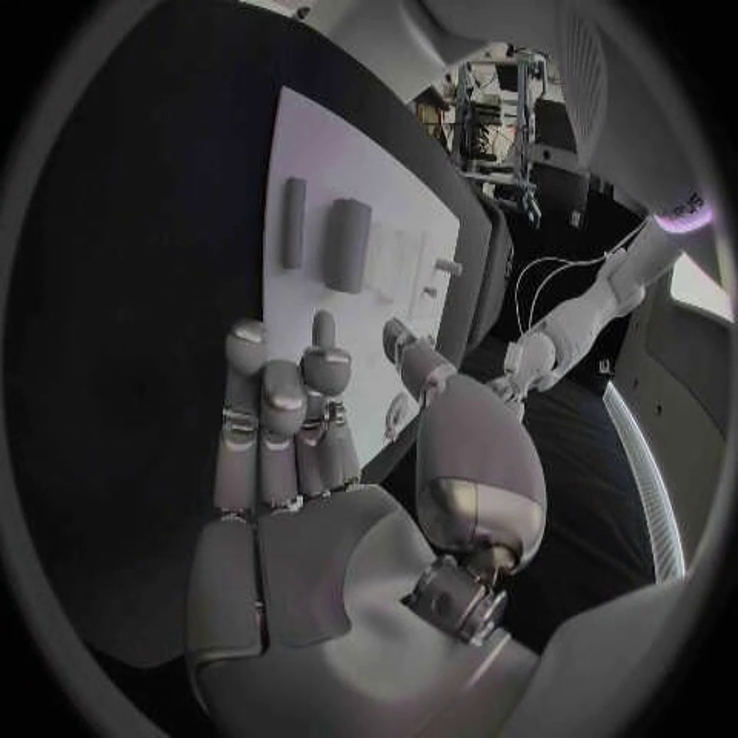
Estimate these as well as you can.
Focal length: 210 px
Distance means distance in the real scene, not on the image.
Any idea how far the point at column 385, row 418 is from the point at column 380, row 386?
7.9 cm
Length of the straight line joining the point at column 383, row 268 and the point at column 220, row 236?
17.5 cm
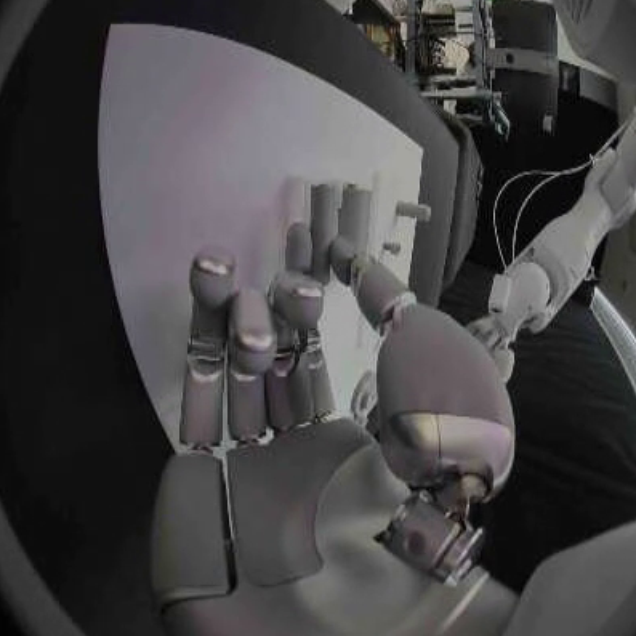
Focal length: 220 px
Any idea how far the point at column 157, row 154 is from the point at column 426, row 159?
40.7 cm
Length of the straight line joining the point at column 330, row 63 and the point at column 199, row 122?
12.5 cm
